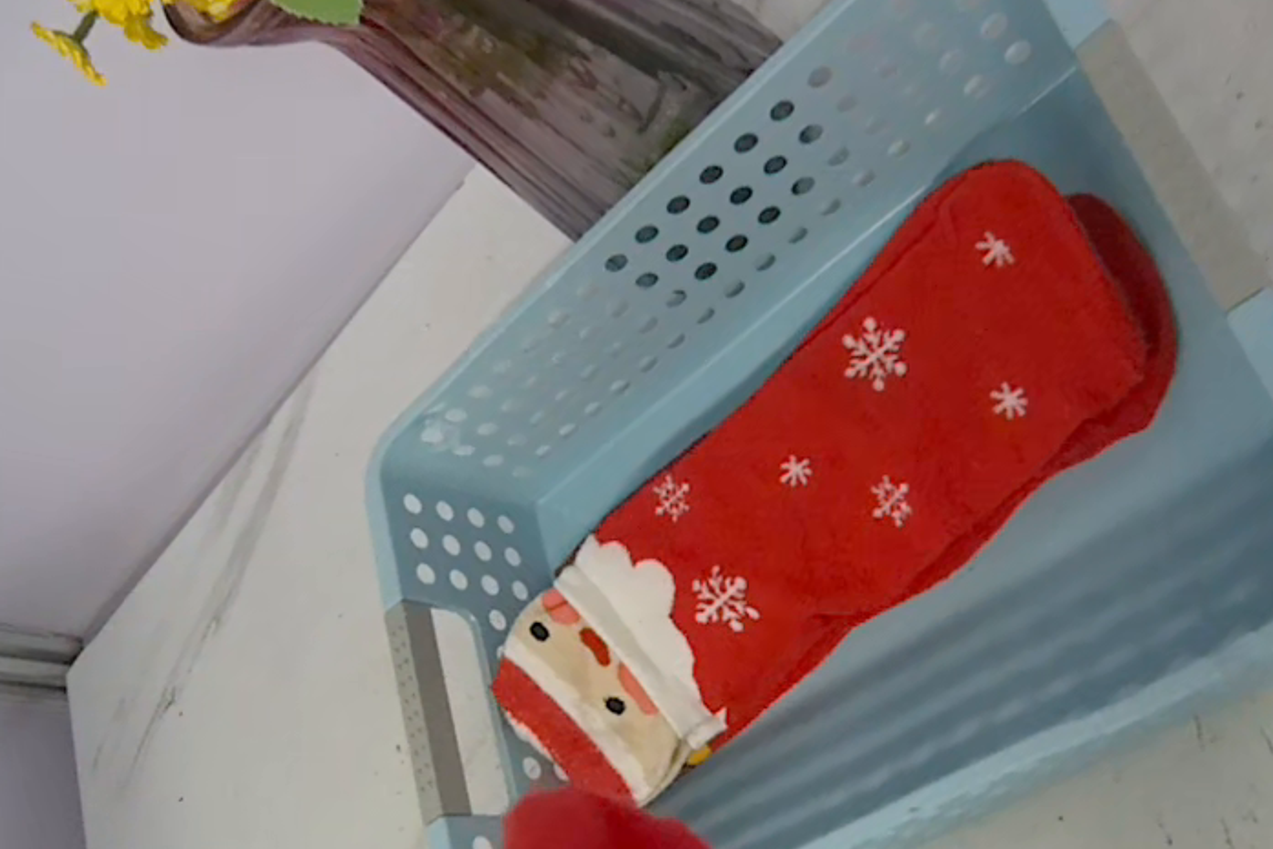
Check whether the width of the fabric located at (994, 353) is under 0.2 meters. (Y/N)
Y
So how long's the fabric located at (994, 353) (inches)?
roughly 9.7 inches
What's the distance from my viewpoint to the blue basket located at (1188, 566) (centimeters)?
roughly 34.8 centimeters
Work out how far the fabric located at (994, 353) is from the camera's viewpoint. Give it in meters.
roughly 0.372 meters
